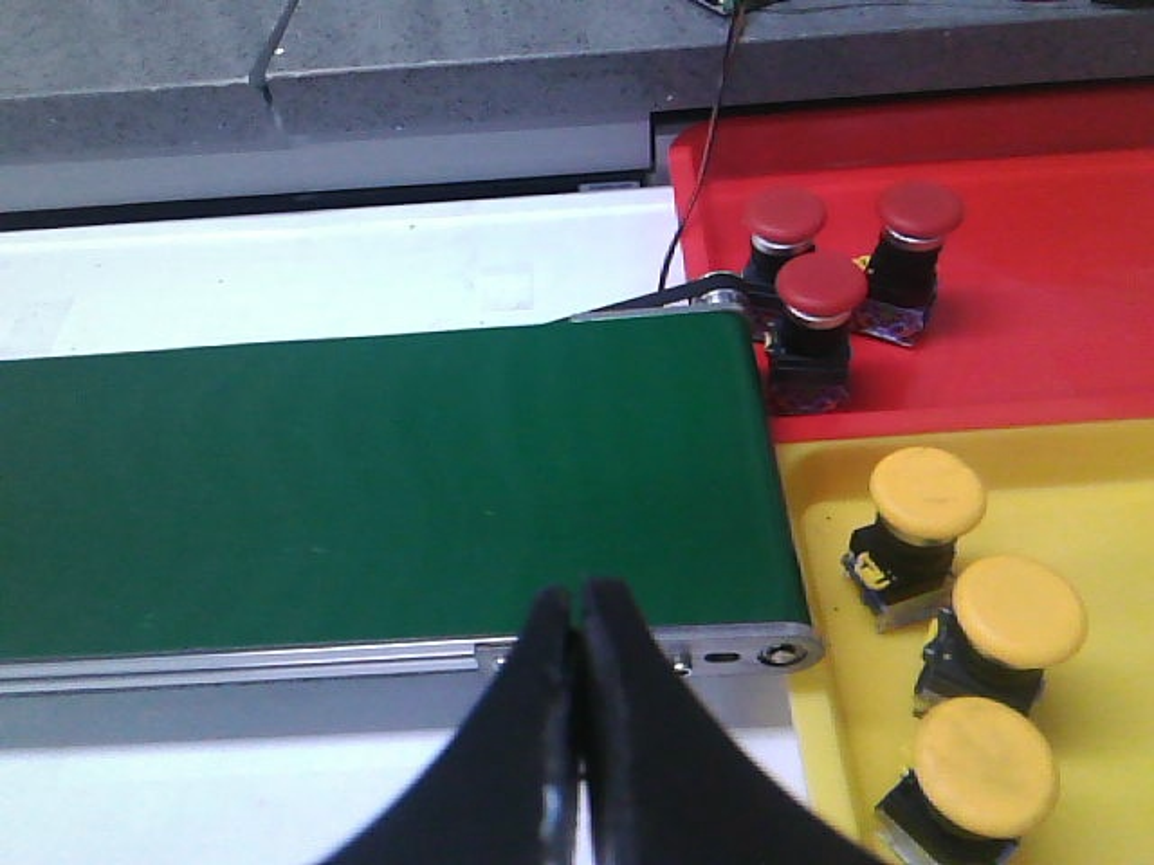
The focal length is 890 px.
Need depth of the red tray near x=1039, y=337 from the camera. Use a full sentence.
From the look of it, the red tray near x=1039, y=337 is 450 mm from the camera.
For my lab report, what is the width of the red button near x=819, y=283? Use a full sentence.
In reality, the red button near x=819, y=283 is 37 mm wide.
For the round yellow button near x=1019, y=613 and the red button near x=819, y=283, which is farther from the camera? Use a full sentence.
Checking the round yellow button near x=1019, y=613 against the red button near x=819, y=283, the farther from the camera turns out to be the red button.
